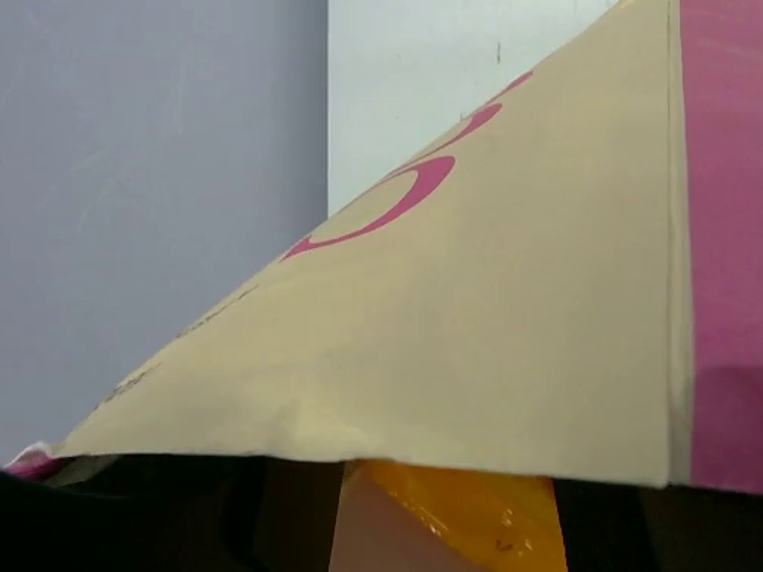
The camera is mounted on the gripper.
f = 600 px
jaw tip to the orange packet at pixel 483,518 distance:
8.2 cm
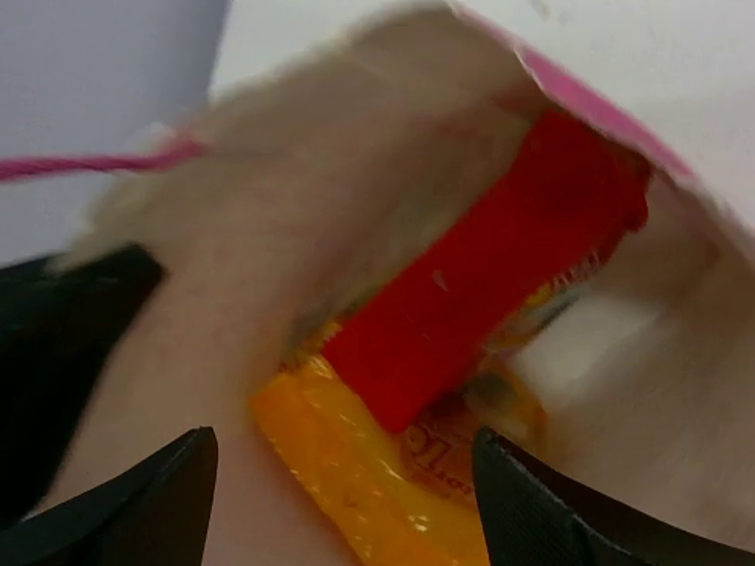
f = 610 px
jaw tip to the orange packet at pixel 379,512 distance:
9.8 cm
